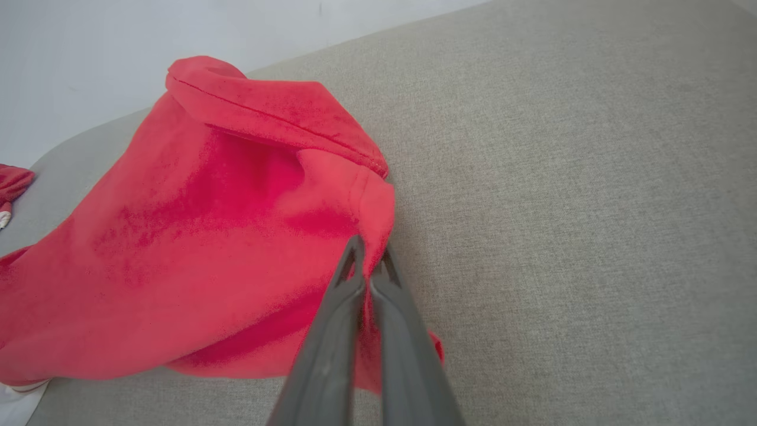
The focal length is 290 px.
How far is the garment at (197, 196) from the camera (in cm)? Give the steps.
Actual span ≈ 21.2 cm
Edge pixels: (194, 375), (200, 56)
Span in pixels = sqrt((200 - 194)^2 + (375 - 56)^2) = 319 px
Depth = focal length * actual span / span in pixels = 290 * 21.2 / 319 = 19.3 cm
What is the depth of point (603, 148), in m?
0.177
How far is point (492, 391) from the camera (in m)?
0.132
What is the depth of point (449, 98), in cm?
23.4
